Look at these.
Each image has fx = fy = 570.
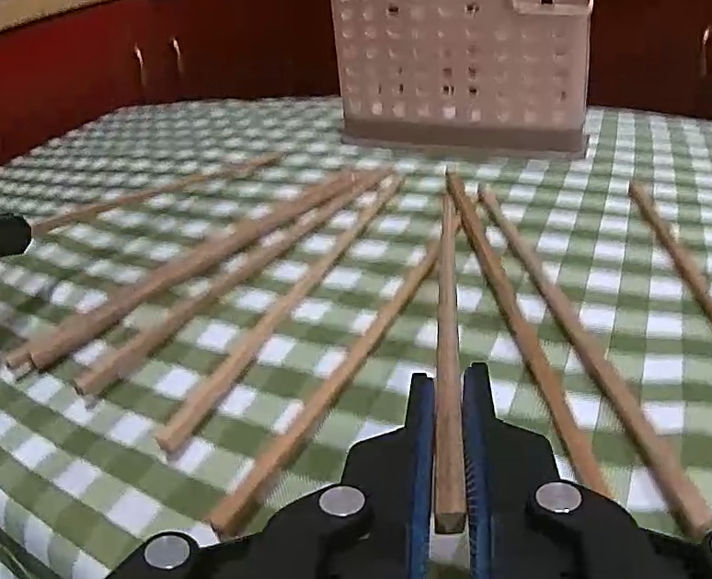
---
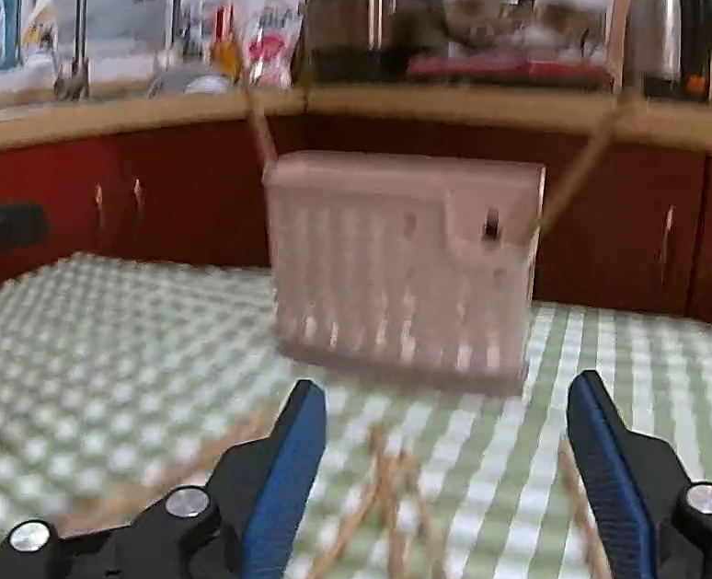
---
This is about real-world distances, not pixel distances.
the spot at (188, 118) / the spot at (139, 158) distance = 104 millimetres
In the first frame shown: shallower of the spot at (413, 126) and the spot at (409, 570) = the spot at (409, 570)
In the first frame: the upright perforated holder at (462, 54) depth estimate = 346 millimetres
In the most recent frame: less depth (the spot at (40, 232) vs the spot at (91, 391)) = the spot at (40, 232)
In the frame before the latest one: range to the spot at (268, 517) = 156 millimetres
